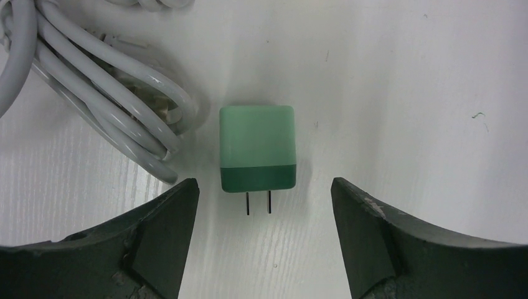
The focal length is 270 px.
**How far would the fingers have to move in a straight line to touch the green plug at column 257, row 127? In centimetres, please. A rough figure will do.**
3

